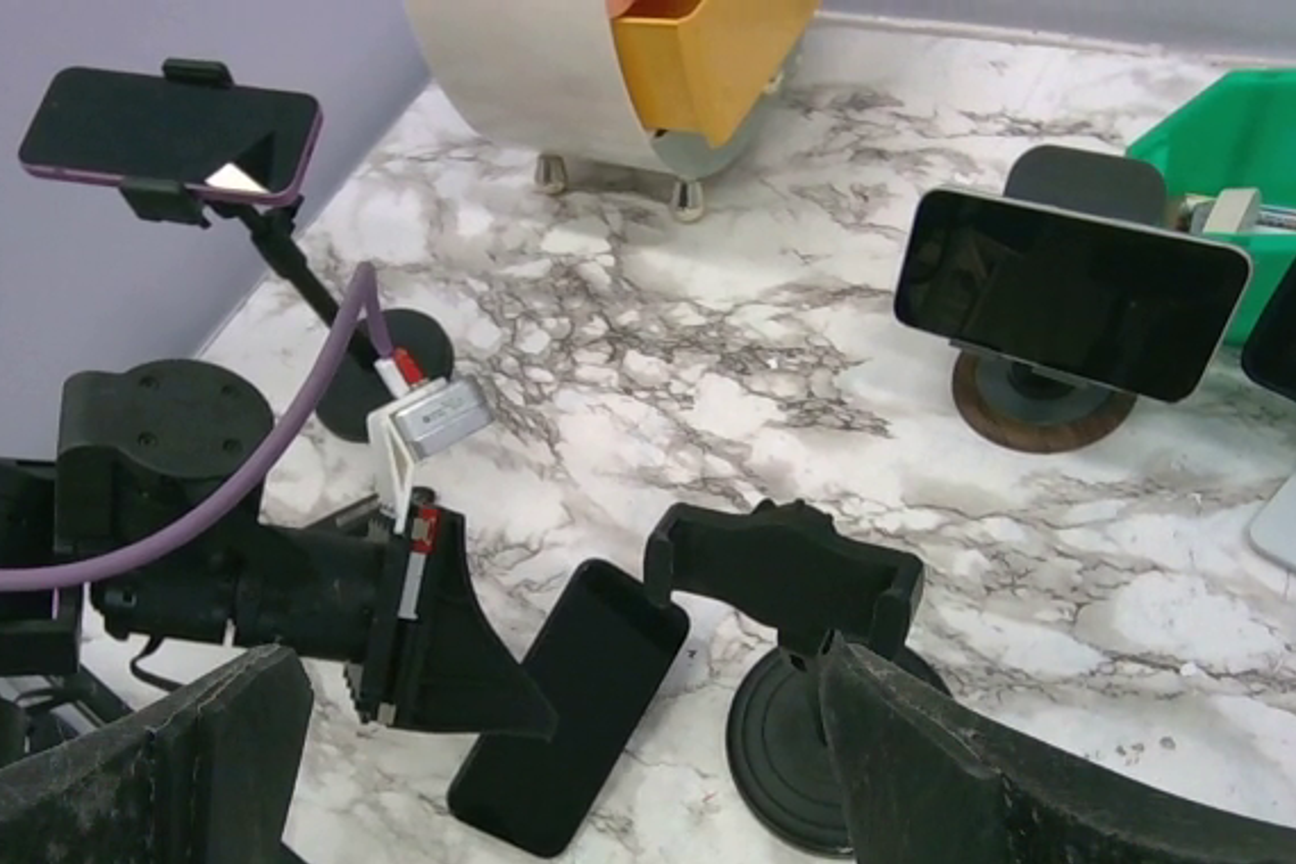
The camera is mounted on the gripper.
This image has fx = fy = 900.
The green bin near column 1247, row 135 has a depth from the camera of 18.5 in.
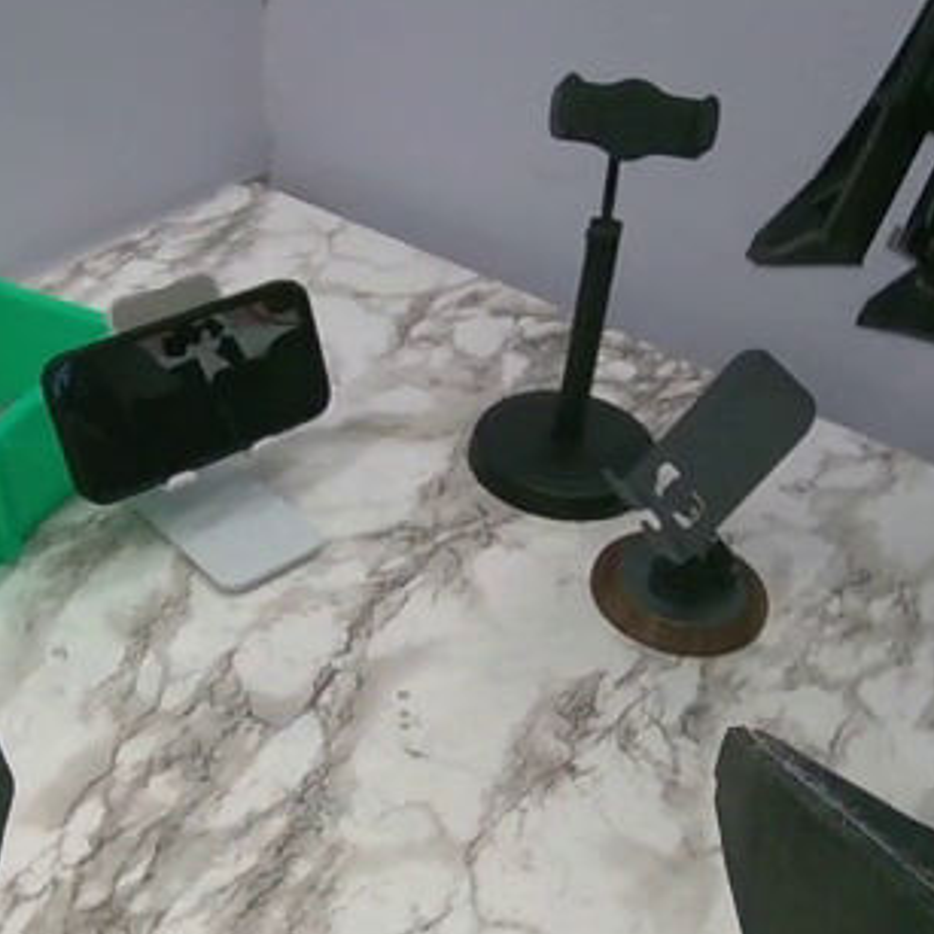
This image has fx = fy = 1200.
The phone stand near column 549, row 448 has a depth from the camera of 27.5 in.
